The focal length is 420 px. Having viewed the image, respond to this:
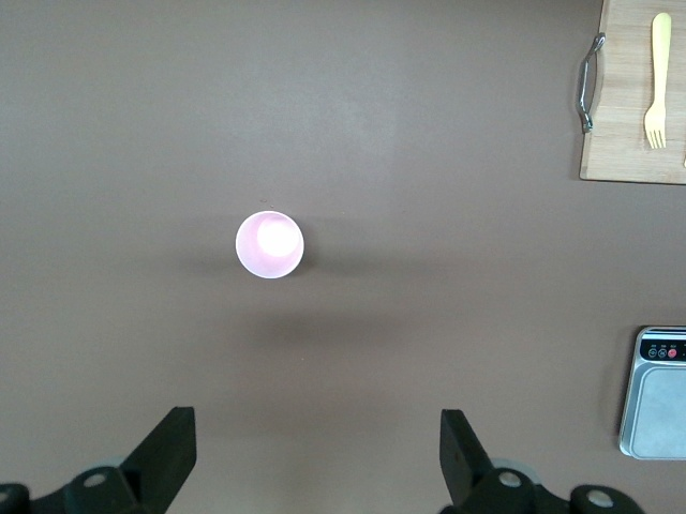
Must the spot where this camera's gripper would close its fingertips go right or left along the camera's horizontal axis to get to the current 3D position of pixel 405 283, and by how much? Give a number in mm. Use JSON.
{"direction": "right", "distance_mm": 91}

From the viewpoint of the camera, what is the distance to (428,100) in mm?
523

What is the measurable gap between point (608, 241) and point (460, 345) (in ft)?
0.819

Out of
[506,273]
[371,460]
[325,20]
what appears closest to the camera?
[325,20]

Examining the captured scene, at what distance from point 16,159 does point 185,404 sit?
0.385m

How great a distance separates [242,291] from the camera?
0.560m

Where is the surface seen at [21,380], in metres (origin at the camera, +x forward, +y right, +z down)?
(0.569, -0.448, 0.165)

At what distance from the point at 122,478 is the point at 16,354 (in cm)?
60.5

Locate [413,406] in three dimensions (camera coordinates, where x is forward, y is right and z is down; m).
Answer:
(0.604, 0.097, 0.211)

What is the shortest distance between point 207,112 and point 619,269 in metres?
0.593

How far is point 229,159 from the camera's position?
52.6cm

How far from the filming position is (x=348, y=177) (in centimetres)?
53.8

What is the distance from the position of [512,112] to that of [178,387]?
0.584 metres

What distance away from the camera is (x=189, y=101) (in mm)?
510

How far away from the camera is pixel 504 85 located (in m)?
0.525

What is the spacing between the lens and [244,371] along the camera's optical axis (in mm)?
582

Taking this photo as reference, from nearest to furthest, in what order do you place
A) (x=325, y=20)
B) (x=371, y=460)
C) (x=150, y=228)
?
(x=325, y=20), (x=150, y=228), (x=371, y=460)

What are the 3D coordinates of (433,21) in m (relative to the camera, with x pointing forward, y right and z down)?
(0.506, 0.107, -0.295)

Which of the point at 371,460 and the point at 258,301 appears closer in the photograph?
the point at 258,301

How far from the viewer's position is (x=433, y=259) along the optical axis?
564 millimetres

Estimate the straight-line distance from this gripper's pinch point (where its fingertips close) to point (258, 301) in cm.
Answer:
41.4

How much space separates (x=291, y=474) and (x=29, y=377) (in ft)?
1.285

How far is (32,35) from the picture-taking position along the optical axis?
48.8 cm

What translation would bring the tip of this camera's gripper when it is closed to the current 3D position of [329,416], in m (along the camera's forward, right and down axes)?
(0.437, -0.014, 0.162)

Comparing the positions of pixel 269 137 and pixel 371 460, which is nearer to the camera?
pixel 269 137

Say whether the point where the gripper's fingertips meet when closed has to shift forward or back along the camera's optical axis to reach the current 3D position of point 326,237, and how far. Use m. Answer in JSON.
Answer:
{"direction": "forward", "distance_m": 0.387}

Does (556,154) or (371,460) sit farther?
(371,460)
